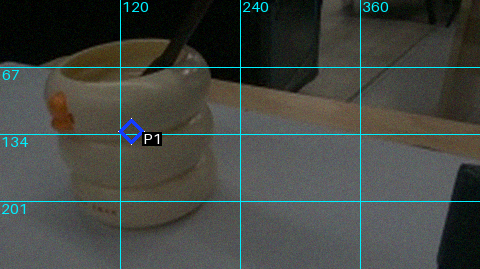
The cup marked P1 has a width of 0.095 m.
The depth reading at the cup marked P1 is 0.252 m.
